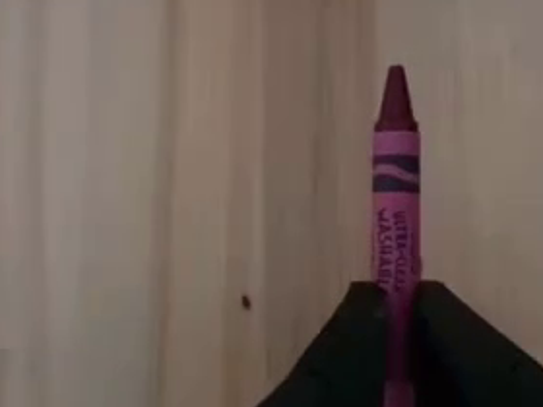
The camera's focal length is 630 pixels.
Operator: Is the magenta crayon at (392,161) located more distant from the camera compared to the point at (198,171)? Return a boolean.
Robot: false
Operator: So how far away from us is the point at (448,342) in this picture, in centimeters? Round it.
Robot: It's about 8cm away.
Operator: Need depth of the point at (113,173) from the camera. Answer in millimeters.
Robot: 155mm or so.
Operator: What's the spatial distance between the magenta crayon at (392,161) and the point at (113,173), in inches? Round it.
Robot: About 3in, straight-line.
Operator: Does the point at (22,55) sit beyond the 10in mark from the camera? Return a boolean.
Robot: false
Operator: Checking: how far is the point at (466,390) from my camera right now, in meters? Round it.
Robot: Estimated at 0.07m.
